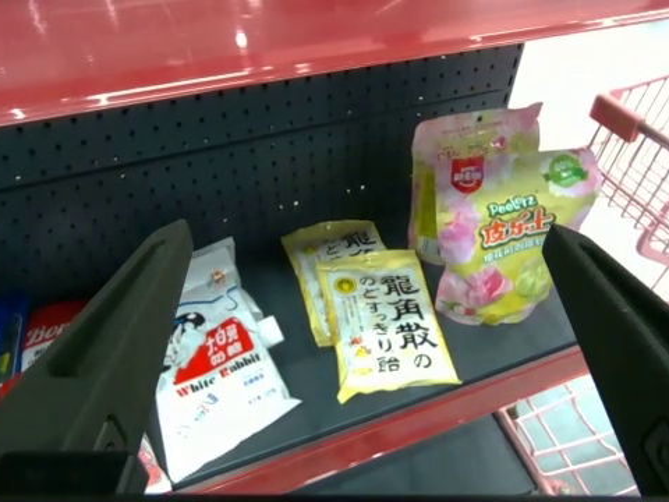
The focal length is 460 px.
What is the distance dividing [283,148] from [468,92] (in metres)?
0.26

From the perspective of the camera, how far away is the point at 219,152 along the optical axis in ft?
1.78

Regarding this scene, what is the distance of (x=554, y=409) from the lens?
2.916 ft

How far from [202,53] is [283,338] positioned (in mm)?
413

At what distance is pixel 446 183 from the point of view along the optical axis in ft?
1.53

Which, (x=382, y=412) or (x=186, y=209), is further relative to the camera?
(x=186, y=209)

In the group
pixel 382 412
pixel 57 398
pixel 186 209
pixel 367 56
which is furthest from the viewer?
pixel 186 209

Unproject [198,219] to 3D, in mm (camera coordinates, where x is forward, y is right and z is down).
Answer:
(584, -174, -40)

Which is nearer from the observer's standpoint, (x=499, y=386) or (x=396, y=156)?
(x=499, y=386)

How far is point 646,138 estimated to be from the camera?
472 millimetres

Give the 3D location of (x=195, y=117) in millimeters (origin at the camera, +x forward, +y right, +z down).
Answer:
(510, -155, -148)

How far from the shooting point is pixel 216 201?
1.902 ft

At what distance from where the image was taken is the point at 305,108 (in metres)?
0.55

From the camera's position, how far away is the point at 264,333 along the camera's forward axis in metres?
0.51

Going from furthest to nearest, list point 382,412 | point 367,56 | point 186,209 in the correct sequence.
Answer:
point 186,209
point 382,412
point 367,56

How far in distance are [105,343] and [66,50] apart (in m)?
0.11

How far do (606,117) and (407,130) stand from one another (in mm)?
233

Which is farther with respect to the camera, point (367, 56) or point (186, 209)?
point (186, 209)

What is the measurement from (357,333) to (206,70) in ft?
1.27

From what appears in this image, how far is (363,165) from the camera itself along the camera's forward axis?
623 millimetres

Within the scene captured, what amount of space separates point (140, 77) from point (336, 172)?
468 millimetres

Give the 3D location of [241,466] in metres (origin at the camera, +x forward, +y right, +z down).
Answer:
(0.440, -0.090, 0.209)

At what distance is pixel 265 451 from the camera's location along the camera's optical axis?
44.7 cm
